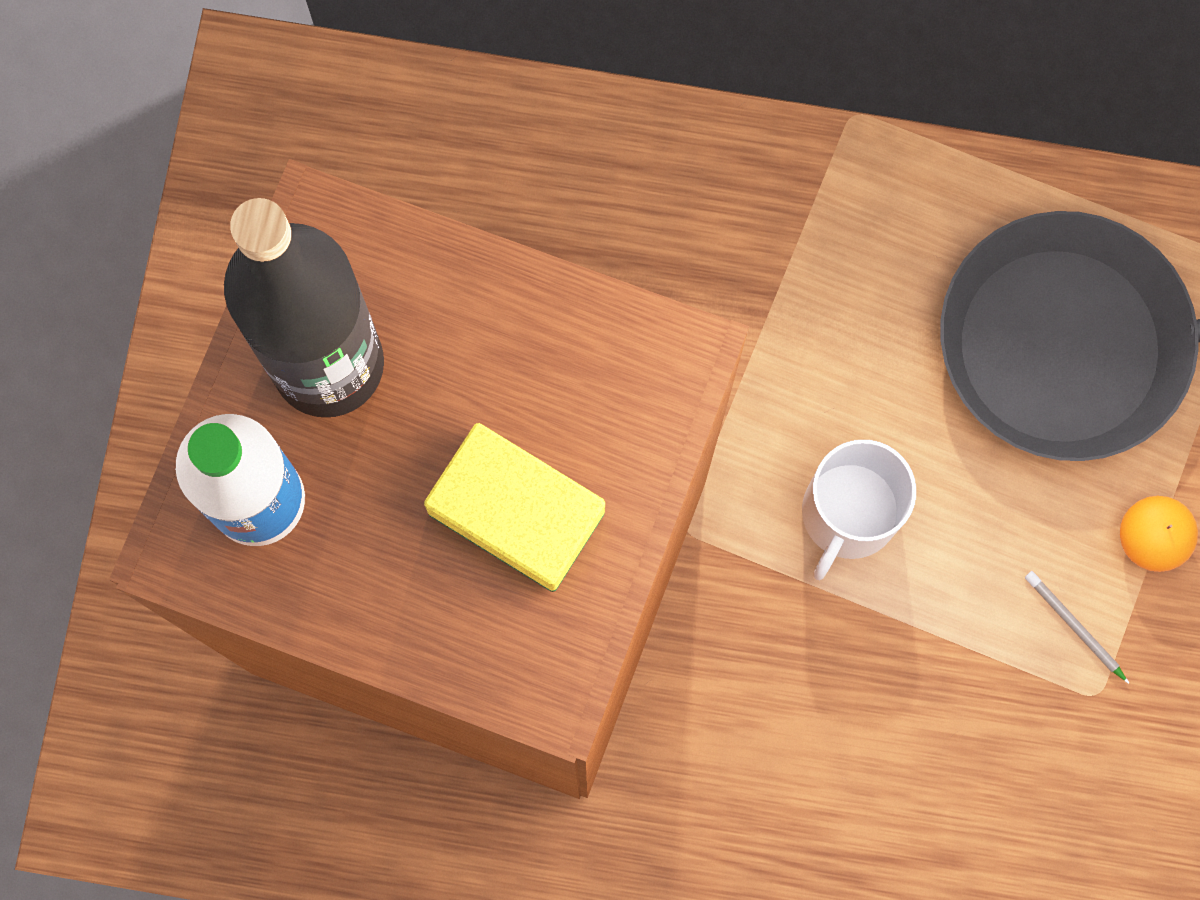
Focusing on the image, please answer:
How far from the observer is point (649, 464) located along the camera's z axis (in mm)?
1412

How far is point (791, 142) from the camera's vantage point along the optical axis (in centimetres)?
205.7

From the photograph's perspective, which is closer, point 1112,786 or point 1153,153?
point 1112,786

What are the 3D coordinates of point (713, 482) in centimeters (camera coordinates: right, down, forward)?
(10.6, 3.0, 198.8)

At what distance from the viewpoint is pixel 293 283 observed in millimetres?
1192

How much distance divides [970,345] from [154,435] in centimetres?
77.4

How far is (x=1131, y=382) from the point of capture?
200.5 centimetres

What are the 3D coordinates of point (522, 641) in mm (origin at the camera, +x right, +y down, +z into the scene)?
(-51, 125, 1388)

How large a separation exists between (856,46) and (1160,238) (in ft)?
1.880

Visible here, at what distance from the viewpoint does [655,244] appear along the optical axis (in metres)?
2.036

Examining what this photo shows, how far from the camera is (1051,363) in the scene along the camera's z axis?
6.590 ft

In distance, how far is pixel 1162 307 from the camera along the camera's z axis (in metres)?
2.005

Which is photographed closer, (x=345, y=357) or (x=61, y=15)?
(x=345, y=357)

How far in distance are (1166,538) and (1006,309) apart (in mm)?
268

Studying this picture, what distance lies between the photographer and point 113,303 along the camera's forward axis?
2658 mm

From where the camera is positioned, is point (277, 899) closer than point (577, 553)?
No

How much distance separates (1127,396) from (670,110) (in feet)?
1.689

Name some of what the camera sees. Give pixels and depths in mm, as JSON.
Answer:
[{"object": "pen", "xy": [1075, 625], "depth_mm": 1953}, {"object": "sponge", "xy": [515, 507], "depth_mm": 1366}]
